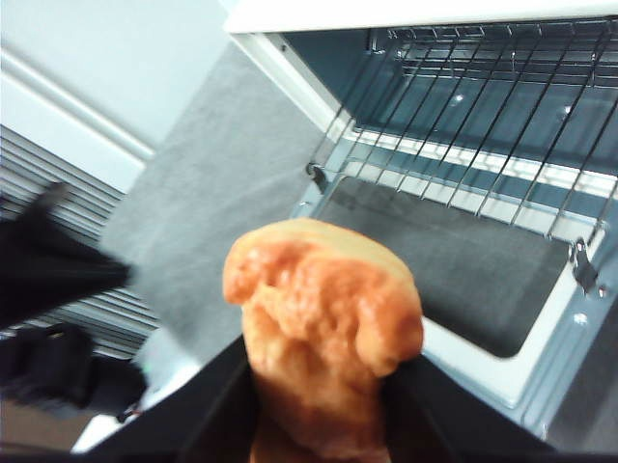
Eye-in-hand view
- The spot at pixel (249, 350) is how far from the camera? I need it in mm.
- The depth is 91 millimeters.
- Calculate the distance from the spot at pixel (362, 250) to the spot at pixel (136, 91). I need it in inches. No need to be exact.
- 57 inches or so.
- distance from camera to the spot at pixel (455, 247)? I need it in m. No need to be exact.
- Looks like 0.37 meters.
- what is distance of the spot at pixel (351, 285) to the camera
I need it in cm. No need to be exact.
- Estimated at 8 centimeters.
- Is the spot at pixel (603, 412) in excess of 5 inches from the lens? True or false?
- true
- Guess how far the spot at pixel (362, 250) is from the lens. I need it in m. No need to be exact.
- The depth is 0.10 meters.
